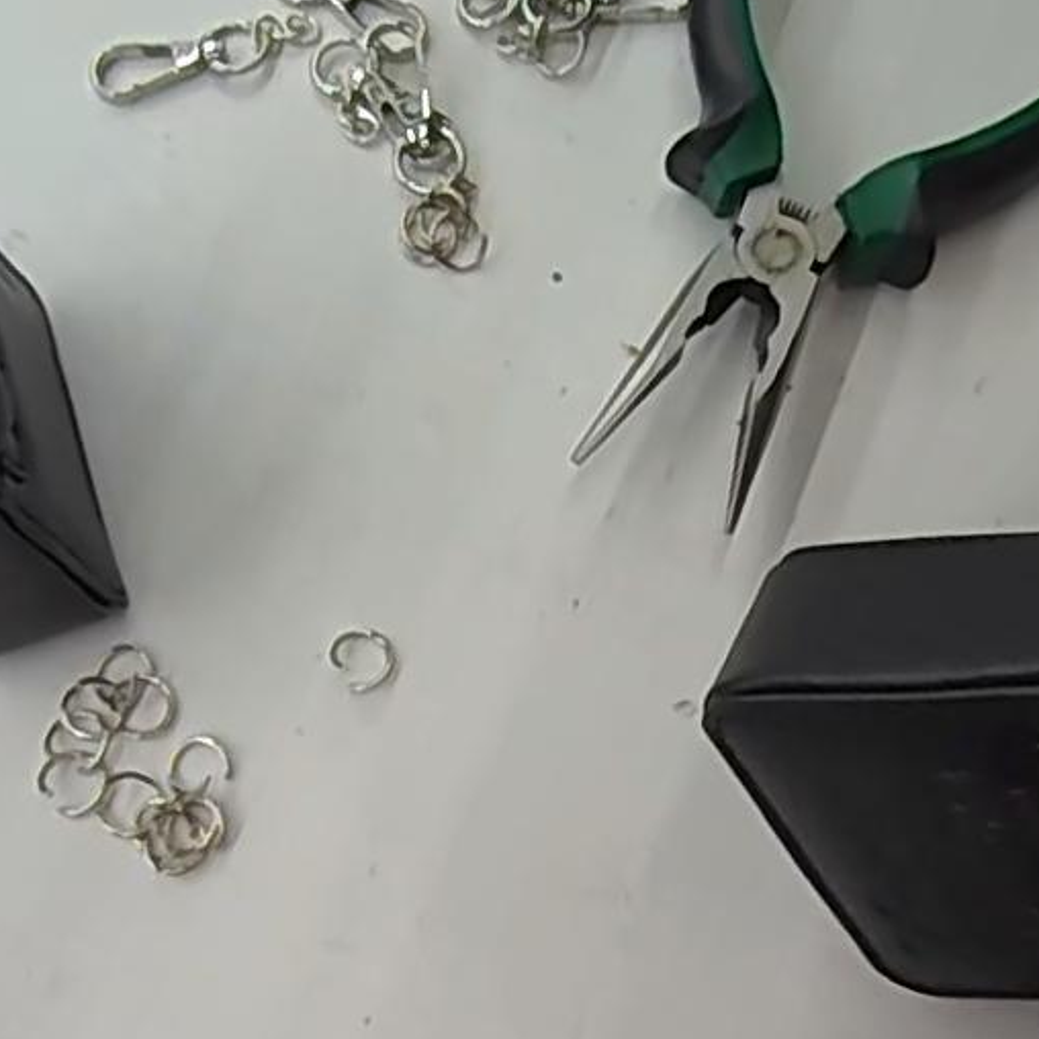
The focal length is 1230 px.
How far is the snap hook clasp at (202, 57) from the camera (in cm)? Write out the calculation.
Opposite edges: (90, 85), (319, 27)
Real size ≈ 5.3 cm
Size in pixels = √((319 - 90)² + (85 - 27)²) = 236 px
Distance = focal length · real size / size in pixels = 1230 · 5.3 / 236 = 27.6 cm
